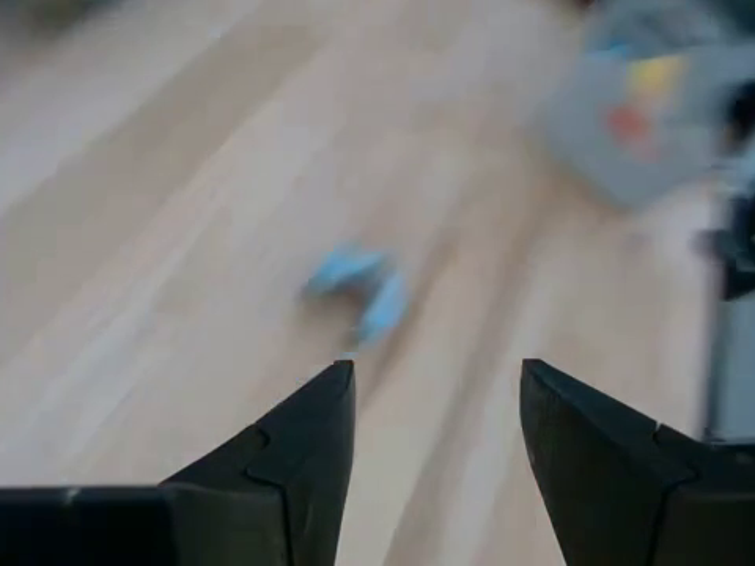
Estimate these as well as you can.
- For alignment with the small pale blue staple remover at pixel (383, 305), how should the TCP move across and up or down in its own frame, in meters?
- Left 0.014 m / down 0.059 m
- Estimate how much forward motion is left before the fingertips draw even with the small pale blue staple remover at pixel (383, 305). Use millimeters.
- 187 mm
